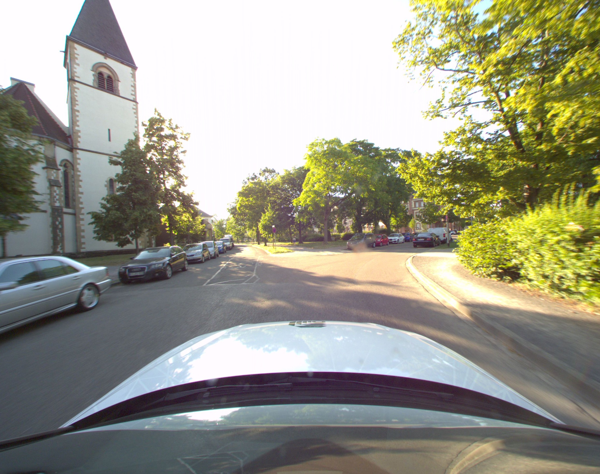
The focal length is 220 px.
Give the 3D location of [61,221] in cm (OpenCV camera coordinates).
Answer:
(-2442, -137, 2257)

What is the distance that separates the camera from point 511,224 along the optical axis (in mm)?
5405

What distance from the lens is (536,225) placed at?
4656mm

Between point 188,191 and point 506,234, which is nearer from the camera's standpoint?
point 506,234

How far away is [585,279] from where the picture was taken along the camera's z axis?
408 cm

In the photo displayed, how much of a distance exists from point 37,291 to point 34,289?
61mm

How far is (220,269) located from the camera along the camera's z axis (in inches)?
468

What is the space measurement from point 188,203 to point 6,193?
683 inches

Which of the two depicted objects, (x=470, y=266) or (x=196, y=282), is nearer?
(x=470, y=266)

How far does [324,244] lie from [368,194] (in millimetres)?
9188

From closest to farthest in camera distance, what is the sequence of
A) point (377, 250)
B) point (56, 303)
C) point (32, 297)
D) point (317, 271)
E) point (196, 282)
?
point (32, 297) → point (56, 303) → point (196, 282) → point (317, 271) → point (377, 250)

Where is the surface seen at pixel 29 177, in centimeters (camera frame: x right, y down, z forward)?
(-973, -202, 794)

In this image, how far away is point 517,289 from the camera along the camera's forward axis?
501 centimetres

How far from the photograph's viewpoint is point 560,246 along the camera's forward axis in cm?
406

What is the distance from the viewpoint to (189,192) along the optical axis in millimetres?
24035

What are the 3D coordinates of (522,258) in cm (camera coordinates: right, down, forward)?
(488, 51, 503)

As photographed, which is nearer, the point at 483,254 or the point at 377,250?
the point at 483,254

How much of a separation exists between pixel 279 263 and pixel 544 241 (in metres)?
11.0

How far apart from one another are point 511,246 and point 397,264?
555 centimetres

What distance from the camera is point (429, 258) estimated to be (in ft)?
38.5

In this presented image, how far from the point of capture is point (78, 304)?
519 centimetres

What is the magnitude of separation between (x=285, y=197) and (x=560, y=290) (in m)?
45.2

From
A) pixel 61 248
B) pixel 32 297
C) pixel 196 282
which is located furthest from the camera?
pixel 61 248
